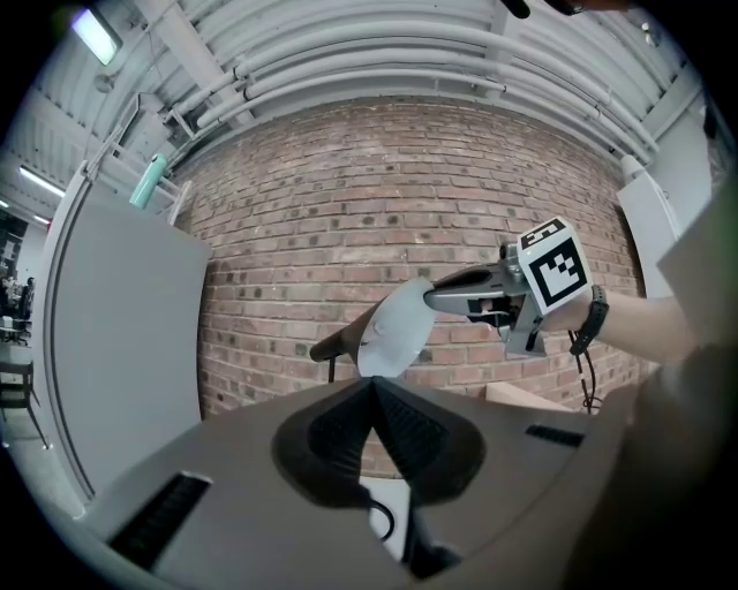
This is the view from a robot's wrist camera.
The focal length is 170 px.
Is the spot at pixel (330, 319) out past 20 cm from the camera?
Yes.
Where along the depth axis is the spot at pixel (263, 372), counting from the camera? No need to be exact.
It's about 49 cm away.
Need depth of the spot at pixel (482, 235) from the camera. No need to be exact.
Estimated at 49 cm.
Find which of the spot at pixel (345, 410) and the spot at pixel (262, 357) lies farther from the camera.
My answer is the spot at pixel (262, 357).
